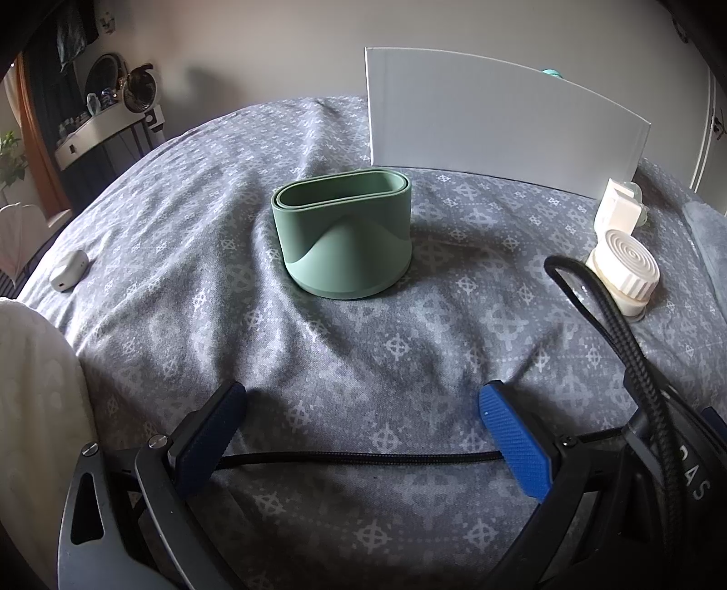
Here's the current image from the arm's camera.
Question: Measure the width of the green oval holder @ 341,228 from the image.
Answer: It measures about 5.9 centimeters.

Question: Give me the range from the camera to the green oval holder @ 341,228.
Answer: About 11.0 centimeters.

